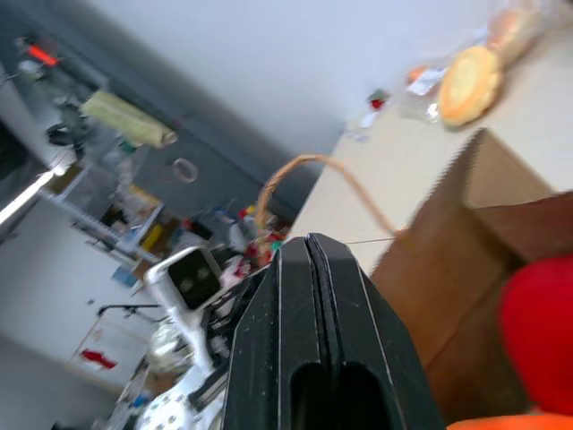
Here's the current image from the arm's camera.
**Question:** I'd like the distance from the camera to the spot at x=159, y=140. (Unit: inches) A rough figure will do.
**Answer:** The depth is 40 inches.

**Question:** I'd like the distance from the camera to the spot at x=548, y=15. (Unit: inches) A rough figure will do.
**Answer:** The depth is 18 inches.

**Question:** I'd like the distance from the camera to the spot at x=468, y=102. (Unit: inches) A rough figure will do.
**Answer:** The depth is 19 inches.

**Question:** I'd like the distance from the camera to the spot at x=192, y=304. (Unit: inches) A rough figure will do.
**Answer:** The depth is 10 inches.

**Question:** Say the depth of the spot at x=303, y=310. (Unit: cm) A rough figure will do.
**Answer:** The camera is 6 centimeters from the spot at x=303, y=310.

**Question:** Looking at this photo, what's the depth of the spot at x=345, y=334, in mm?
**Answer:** Around 60 millimeters.

